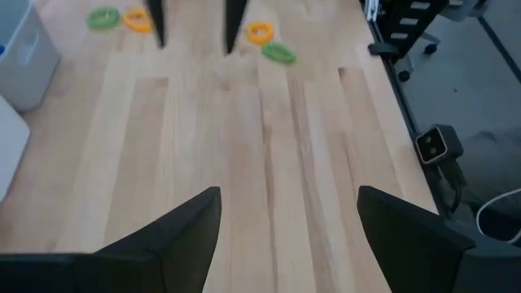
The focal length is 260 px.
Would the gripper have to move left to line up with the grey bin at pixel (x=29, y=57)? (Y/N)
Y

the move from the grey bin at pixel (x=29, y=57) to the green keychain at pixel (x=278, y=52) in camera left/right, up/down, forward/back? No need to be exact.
321 millimetres right / 50 millimetres up / 122 millimetres forward

